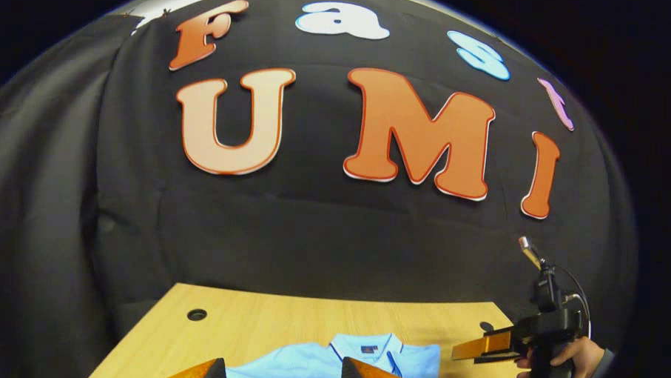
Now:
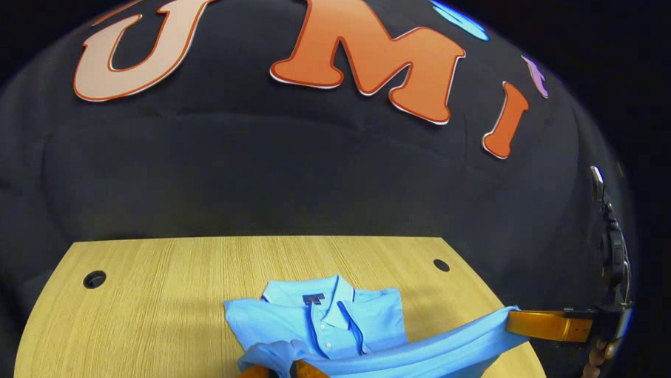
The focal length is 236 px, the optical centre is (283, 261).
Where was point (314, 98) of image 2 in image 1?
[377, 190]
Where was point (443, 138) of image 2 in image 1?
[483, 211]
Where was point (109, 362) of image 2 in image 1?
hidden
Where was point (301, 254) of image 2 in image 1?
[365, 315]
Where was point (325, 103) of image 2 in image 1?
[386, 194]
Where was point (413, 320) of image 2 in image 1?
[447, 369]
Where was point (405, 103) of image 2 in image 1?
[448, 186]
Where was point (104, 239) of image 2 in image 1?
[205, 285]
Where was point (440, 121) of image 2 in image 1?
[479, 197]
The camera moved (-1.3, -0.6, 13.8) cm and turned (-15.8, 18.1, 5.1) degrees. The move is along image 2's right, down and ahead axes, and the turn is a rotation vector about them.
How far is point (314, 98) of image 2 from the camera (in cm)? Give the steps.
Same point in image 1: (377, 190)
Lens distortion: too large to triangulate
Depth ≈ 30.2 cm
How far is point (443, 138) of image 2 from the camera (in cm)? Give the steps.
Same point in image 1: (483, 211)
Lens distortion: too large to triangulate
Depth ≈ 34.6 cm
